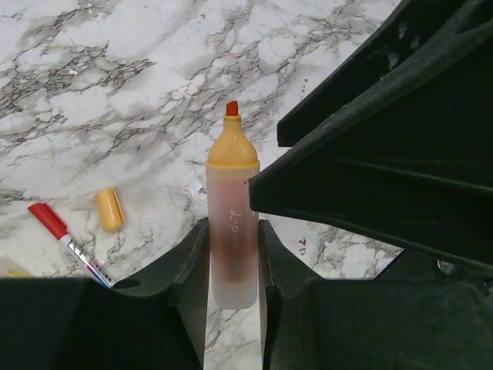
Query: Would the yellow cap at (112, 219) be too wide to fit between fingers spread 0.98 centimeters apart? Return JSON.
Result: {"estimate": true}
Query: With the wrist camera held in place, toward which side should the yellow cap at (112, 219) be moved to centre it horizontally in the image? Return JSON.
Result: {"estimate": "right"}
Query: In the camera's frame, what displacement brings the yellow cap at (112, 219) to where the red cap at (41, 211) is? Give left/right, up/down and forward/back. In cm, please. Use signs: + is left and up and forward. Return JSON.
Result: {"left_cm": 6.4, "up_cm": 0.8, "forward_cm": -0.8}
